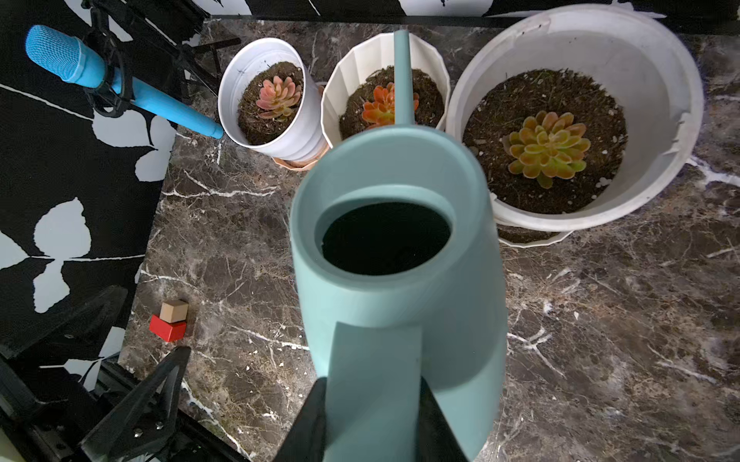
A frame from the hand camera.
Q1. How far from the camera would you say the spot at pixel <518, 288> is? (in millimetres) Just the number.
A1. 328

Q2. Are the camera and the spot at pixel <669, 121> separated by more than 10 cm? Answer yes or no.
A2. Yes.

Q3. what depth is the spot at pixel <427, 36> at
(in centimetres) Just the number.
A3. 38.5

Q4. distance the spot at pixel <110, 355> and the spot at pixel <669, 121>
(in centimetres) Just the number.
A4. 93.2

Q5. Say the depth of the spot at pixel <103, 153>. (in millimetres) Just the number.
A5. 486

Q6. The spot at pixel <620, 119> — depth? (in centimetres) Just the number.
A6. 23.1

